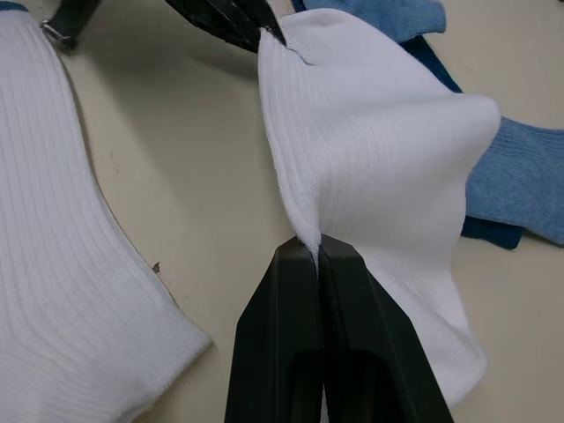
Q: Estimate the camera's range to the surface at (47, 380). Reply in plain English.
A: About 9.7 cm.
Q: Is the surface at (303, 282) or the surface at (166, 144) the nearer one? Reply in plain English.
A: Closer: the surface at (303, 282)
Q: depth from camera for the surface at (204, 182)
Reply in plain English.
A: Close to 13.8 cm.
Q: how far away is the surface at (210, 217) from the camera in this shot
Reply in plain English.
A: 13.2 cm or so.
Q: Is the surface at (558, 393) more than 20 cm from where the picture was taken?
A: nope
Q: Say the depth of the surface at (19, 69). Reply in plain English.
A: Looks like 14.2 cm.
